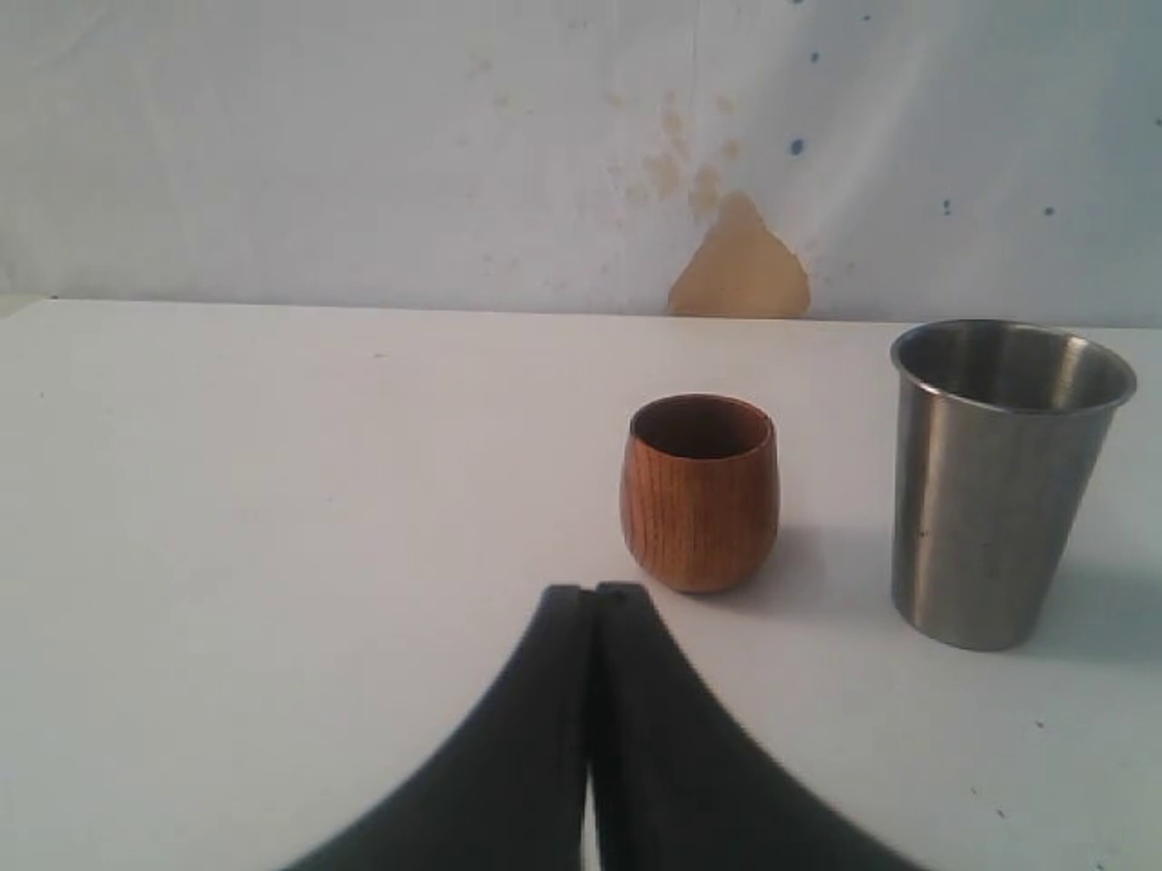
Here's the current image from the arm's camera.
distance from the wooden cup at pixel (699, 472) to the tan stain at pixel (745, 273) is roughly 33 cm
In reality, the wooden cup is 7 cm wide.
The wooden cup lies at roughly 39 cm from the camera.
